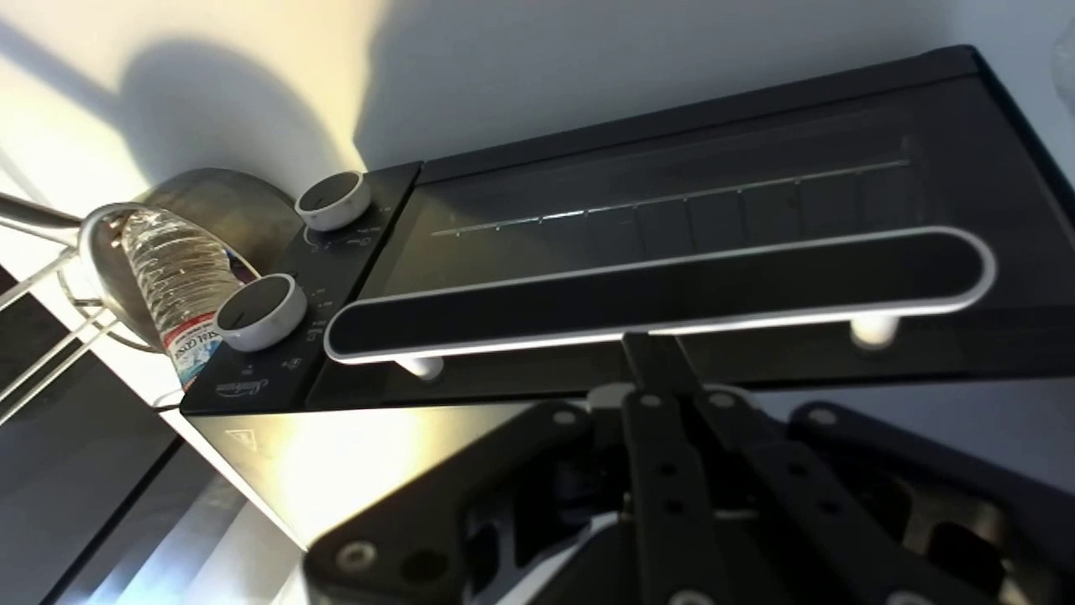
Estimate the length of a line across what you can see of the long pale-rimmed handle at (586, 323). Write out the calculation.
True size ≈ 20.3 cm
Opposite edges: (326, 353), (996, 276)
Apparent size = √((996 − 326)² + (353 − 276)²) = 674 px
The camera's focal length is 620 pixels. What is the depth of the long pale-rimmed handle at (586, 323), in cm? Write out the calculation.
Distance = focal length × true size ÷ apparent size = 620 × 20.3 ÷ 674 = 18.7 cm
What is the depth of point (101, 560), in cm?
131.0
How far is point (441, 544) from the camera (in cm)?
8.8
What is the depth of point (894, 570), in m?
0.074
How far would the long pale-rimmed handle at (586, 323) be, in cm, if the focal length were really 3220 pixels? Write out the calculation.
Distance = focal length × true size ÷ apparent size = 3220 × 20.3 ÷ 674 = 97.0 cm
